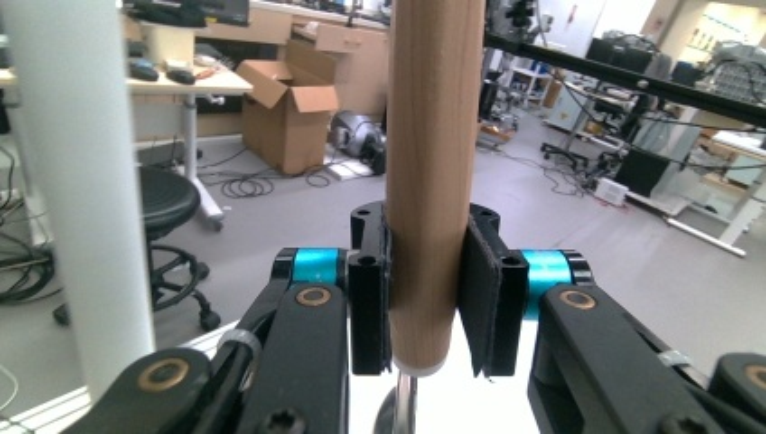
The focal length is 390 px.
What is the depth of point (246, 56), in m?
2.50
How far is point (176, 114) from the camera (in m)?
1.79
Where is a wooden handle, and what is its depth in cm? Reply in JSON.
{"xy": [438, 28], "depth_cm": 7.5}
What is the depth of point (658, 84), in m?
0.97
